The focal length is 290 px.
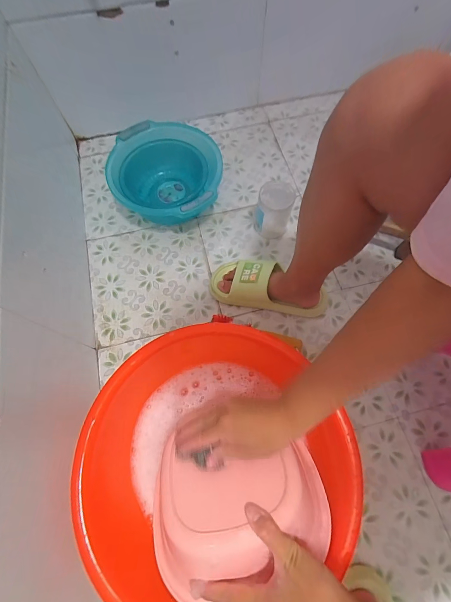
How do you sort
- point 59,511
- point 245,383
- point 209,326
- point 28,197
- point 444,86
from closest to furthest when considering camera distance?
1. point 444,86
2. point 209,326
3. point 245,383
4. point 59,511
5. point 28,197

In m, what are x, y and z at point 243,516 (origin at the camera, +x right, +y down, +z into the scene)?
(0.019, 0.231, 0.307)

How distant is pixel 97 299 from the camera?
2.351ft

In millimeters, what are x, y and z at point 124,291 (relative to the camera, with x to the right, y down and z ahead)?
(-258, -23, 728)

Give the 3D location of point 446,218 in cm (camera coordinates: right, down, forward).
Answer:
(18.1, -6.8, 23.4)

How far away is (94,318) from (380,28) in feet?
3.596

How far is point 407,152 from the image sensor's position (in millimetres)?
257

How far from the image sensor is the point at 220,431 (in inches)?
12.83

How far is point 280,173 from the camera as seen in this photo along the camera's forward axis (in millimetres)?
861

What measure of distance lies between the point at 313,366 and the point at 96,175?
0.898 meters

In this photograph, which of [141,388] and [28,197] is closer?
[141,388]

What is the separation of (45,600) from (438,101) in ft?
3.034

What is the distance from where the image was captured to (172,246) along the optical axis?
77.4cm

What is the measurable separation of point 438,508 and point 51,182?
1182 millimetres

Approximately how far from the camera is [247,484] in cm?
33.0

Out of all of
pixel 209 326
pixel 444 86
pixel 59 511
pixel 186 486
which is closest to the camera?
pixel 444 86

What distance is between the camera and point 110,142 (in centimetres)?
93.6

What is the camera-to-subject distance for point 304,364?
0.411 meters

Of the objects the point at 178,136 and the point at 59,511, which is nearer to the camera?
the point at 59,511

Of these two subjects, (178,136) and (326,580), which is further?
(178,136)

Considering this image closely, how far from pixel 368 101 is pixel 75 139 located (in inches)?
39.85

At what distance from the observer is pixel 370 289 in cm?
72.4

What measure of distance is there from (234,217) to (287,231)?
0.151 meters
